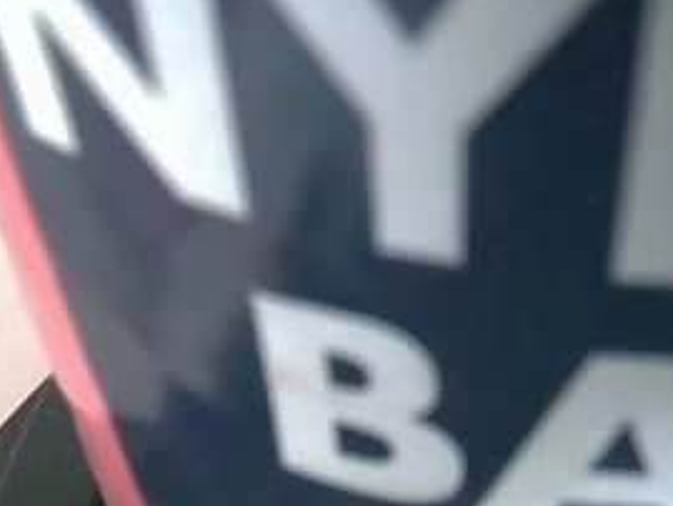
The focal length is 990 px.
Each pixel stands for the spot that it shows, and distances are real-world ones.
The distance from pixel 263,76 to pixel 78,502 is 3.5 centimeters.
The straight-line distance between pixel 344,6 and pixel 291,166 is 0.8 centimeters.
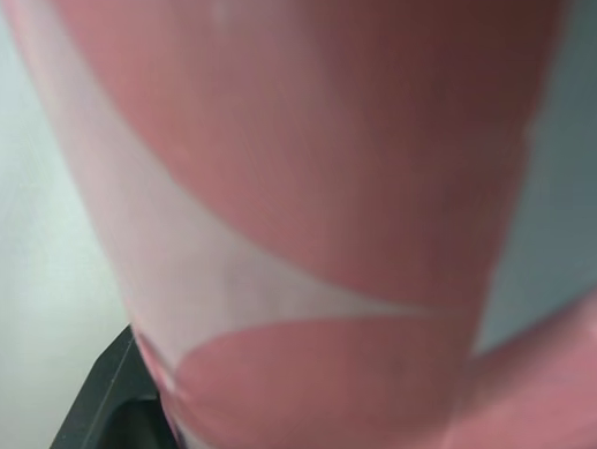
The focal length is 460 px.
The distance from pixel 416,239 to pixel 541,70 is 3.3 centimeters.
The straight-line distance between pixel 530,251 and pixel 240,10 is 6.3 centimeters.
